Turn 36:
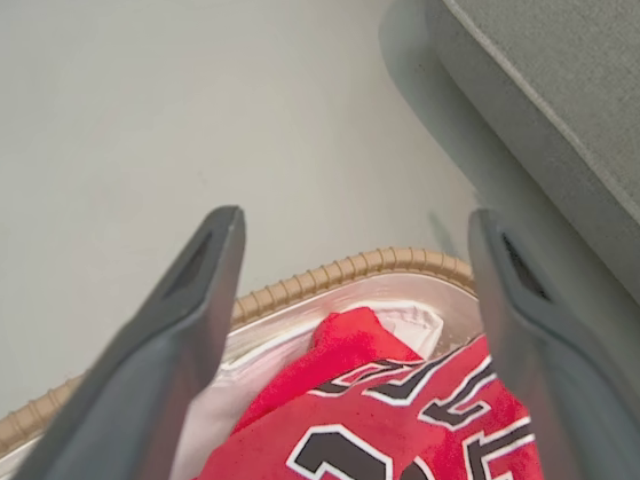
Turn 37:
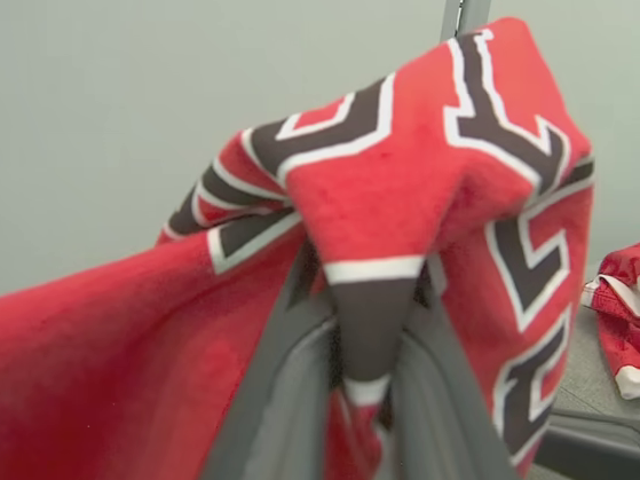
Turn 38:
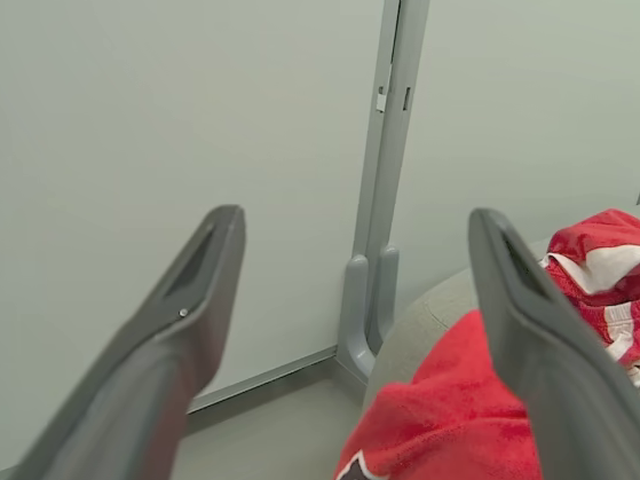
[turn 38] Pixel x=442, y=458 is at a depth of 14.6 cm.
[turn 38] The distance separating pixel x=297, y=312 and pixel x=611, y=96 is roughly 83.0 cm.
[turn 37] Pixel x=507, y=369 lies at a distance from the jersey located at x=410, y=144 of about 4.9 cm.
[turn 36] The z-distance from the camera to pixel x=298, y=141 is 44.3 cm.
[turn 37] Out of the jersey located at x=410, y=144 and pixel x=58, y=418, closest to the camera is the jersey located at x=410, y=144.
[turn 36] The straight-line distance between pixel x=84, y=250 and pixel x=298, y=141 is 17.7 cm.
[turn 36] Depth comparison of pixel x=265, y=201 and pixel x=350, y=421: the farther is pixel x=265, y=201.
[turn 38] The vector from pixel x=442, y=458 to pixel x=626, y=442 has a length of 8.9 cm.
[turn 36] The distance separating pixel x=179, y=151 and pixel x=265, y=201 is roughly 7.3 cm.
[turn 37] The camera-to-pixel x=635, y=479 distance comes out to 15.5 cm.
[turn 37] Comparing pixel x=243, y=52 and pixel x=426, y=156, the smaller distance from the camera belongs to pixel x=426, y=156.
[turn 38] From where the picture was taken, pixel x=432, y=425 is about 15.0 cm away.
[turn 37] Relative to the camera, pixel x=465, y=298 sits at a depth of 10.0 cm.
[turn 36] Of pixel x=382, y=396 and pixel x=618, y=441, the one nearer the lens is pixel x=618, y=441.
